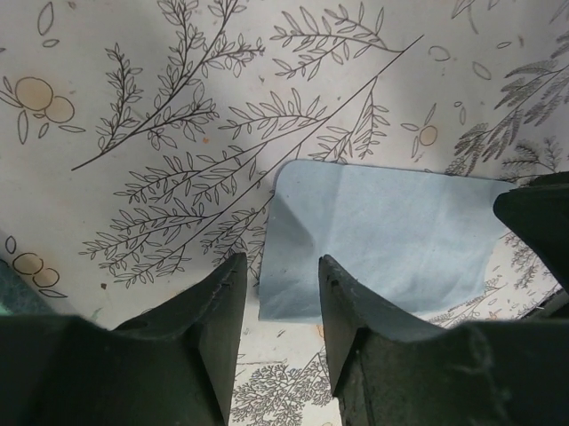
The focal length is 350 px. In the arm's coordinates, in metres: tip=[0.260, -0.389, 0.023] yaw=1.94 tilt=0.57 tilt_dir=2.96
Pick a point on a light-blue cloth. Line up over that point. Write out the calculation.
Light-blue cloth: pixel (415, 234)
Spot straight below the gripper: (276, 253)
Offset right in the picture: about 0.074 m
Offset up in the picture: about 0.000 m
Picture right, in the arm's axes = (cos(yaw), sin(yaw)) = (cos(1.94), sin(1.94)) = (-0.361, 0.933)
Picture up, in the arm's axes = (-sin(yaw), cos(yaw)) = (-0.933, -0.361)
Move = offset right * picture right + offset up * picture up = 0.074 * (-0.361, 0.933) + 0.000 * (-0.933, -0.361) = (-0.027, 0.069) m
New position = tip + move = (0.260, -0.389) + (-0.027, 0.069) = (0.233, -0.320) m
Length of the move = sqrt((-0.027)^2 + 0.069^2) = 0.074 m
Lined up before the move (within 0.02 m)? 0.074 >= 0.02, so no
